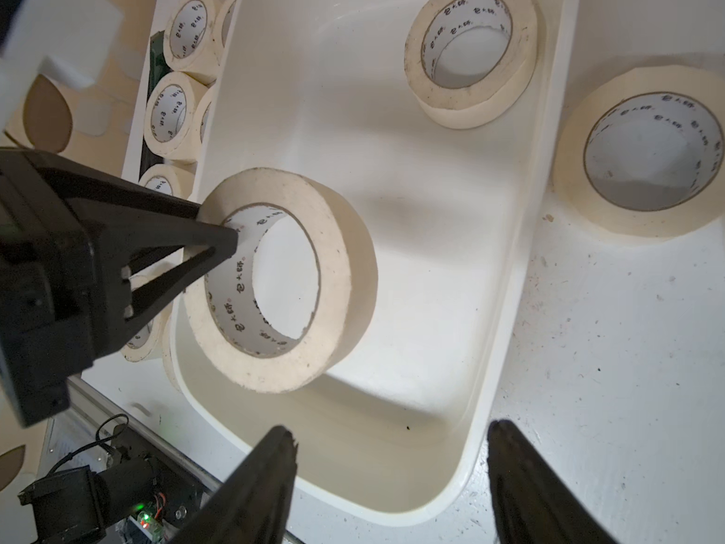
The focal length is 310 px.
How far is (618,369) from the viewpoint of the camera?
23.6 cm

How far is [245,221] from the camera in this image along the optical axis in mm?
203

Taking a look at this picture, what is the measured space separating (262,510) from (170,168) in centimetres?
47.8

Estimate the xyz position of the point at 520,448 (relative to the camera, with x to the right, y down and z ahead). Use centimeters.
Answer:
(4.1, 4.2, 7.9)

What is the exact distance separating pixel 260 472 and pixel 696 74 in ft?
1.080

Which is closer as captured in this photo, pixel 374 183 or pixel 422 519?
pixel 422 519

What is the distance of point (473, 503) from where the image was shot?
0.918 feet

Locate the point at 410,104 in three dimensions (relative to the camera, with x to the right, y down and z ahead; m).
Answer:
(0.052, -0.164, 0.325)

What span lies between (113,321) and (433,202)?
25.8 cm

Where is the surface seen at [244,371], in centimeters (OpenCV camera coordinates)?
(-7.0, 5.6, 19.5)

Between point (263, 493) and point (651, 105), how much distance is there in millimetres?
325

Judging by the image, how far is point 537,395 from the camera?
261 mm

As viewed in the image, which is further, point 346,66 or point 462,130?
point 346,66

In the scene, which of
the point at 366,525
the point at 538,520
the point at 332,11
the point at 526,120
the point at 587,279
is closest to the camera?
the point at 538,520

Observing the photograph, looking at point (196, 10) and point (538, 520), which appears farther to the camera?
point (196, 10)

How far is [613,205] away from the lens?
0.706 ft

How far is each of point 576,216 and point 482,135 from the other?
11.0cm

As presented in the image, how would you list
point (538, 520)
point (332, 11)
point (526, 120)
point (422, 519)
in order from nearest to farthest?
point (538, 520) < point (422, 519) < point (526, 120) < point (332, 11)

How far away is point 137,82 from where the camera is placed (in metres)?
0.624

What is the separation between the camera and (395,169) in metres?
0.329

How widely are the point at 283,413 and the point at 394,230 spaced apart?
21.6 cm

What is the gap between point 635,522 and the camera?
226 mm

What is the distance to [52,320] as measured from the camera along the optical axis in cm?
12.3
